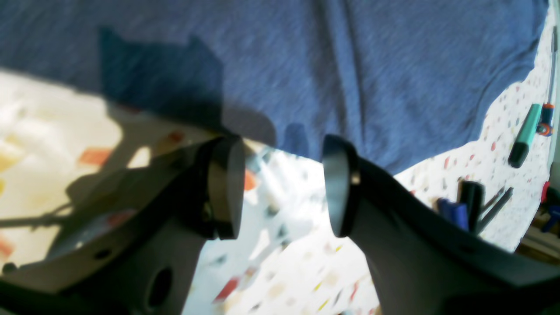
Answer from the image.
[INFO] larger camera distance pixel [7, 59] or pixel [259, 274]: Pixel [259, 274].
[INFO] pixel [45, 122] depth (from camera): 8.0 cm.
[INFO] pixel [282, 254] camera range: 15.3 cm.
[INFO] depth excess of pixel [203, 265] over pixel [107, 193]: 2.8 cm.
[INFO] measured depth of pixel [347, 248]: 18.7 cm.
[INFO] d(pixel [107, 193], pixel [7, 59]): 5.3 cm.
